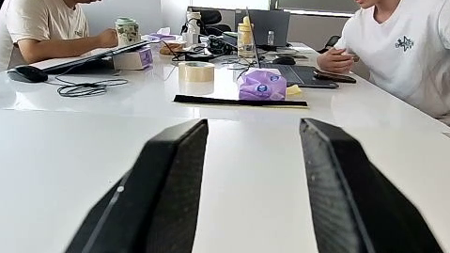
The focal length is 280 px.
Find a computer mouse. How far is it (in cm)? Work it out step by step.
Location: (26, 73)
Edges: (7, 73), (46, 73)
Size in the image = 46 - 7 = 39 px
True size: about 9.7 cm
Depth = focal length * true size / size in the image = 280 * 9.7 / 39 = 69.6 cm
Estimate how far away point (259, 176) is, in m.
0.388
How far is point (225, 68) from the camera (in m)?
1.050
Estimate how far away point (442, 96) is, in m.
0.876
